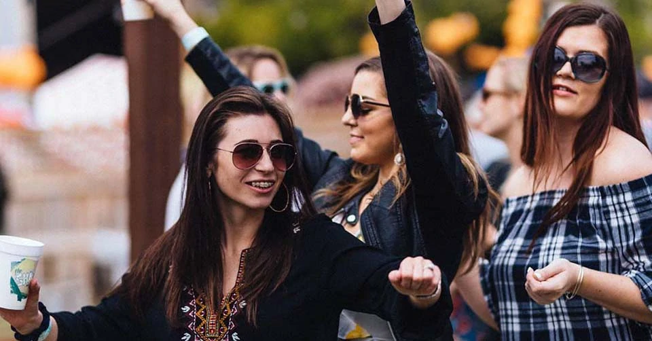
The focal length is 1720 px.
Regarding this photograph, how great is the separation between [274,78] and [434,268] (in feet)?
12.8

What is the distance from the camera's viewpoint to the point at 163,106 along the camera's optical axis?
7.85 metres

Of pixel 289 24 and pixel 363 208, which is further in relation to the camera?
pixel 289 24

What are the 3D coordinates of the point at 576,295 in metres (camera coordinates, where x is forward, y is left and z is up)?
(4.89, -0.71, -0.35)

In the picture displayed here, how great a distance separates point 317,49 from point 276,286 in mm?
27066

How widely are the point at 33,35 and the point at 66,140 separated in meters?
4.57

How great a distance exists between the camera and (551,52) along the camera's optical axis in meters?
5.36

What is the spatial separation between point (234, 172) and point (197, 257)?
0.26m

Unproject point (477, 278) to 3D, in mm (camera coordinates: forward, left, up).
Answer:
(6070, -536, -380)

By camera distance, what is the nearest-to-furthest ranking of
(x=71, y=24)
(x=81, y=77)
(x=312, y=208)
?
(x=312, y=208)
(x=71, y=24)
(x=81, y=77)

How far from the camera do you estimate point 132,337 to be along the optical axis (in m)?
4.80

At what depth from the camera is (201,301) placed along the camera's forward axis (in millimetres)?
4597

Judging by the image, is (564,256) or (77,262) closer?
(564,256)

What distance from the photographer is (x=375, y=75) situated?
5.23 m

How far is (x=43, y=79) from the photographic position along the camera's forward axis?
19016 millimetres

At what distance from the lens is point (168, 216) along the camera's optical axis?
6.91 meters

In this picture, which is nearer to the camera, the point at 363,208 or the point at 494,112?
the point at 363,208

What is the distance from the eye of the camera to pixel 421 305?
4112mm

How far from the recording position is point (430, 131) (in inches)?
175

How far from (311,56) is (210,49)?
25434 mm

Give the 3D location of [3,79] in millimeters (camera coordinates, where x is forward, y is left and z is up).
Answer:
(22313, 4186, 1187)

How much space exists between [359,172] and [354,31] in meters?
25.9

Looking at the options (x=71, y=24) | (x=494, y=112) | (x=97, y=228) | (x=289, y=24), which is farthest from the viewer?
(x=289, y=24)
